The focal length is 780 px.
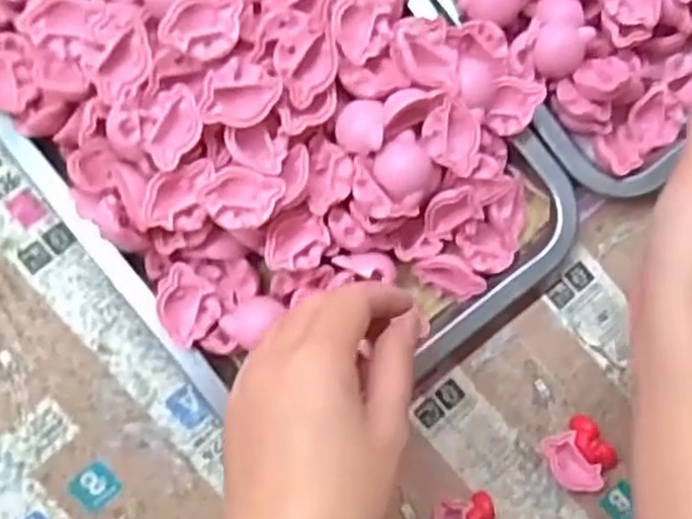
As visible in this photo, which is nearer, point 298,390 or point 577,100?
point 298,390

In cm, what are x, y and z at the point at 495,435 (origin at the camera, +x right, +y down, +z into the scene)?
(8.0, 9.4, 40.4)

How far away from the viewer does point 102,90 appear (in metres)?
0.365

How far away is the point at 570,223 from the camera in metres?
0.398

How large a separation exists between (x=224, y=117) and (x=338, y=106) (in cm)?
5.4

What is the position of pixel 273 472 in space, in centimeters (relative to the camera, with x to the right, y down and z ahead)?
(-2.3, 7.2, 26.6)

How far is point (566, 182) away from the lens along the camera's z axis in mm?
399

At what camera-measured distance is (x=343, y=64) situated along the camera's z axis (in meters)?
0.371

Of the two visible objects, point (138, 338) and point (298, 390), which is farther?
point (138, 338)

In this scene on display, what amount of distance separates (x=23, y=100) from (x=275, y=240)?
0.442 feet

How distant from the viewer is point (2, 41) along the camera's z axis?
1.325 ft

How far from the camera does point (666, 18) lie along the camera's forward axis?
386 millimetres

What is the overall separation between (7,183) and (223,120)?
0.132 m

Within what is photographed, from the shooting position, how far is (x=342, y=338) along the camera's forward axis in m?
0.281

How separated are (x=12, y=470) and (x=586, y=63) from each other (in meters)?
0.354

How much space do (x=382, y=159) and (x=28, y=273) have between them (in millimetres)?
188

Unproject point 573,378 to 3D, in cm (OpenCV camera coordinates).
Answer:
(12.3, 6.5, 40.7)

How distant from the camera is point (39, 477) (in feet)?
1.327

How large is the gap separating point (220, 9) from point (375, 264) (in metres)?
0.136

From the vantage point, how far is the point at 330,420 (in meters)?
0.267
